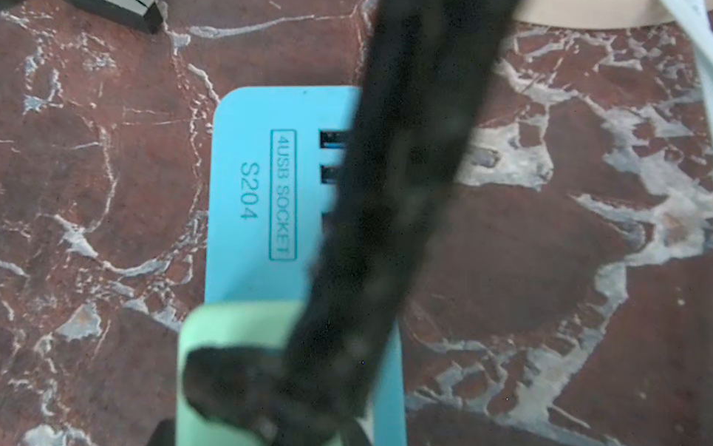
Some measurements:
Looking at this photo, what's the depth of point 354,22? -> Approximately 17.8 centimetres.
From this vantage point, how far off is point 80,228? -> 15.1 centimetres.
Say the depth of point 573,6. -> I'd estimate 17.7 centimetres.
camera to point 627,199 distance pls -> The depth is 17.9 centimetres.
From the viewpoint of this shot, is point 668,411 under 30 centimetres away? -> Yes
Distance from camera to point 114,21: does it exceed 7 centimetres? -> Yes
